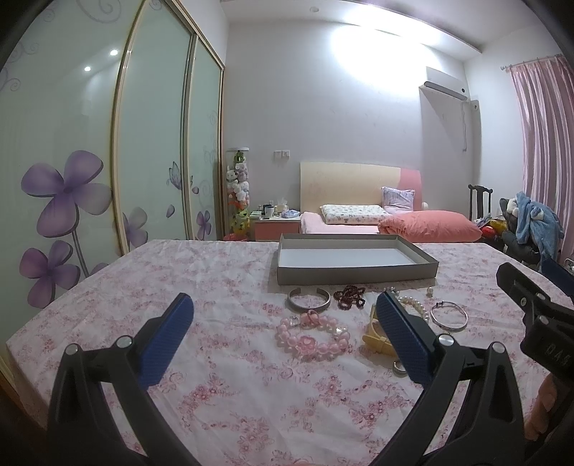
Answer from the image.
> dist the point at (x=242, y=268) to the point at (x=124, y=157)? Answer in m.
0.950 meters
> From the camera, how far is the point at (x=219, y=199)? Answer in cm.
238.7 centimeters
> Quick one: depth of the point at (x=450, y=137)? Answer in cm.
221.4 centimeters
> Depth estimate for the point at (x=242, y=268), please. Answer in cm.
45.2 centimeters
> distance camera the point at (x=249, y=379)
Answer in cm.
18.8 centimeters
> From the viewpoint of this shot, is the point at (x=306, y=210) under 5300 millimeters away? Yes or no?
yes
